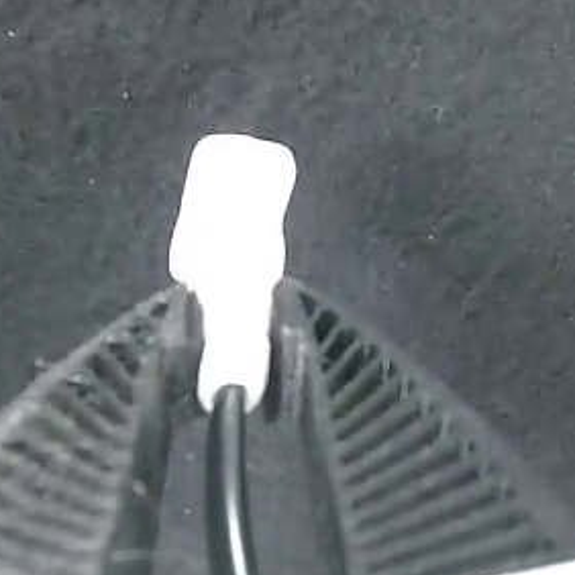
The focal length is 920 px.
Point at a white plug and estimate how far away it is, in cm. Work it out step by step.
Location: (235, 215)
Endpoints: (169, 265), (280, 280)
Size in pixels = √((280 - 169)² + (280 - 265)²) = 112 px
Actual size ≈ 1.7 cm
Distance = focal length × actual size / size in pixels = 920 × 1.7 / 112 = 14.0 cm
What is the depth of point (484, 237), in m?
0.182
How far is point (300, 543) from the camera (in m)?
0.177
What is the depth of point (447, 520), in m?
0.088
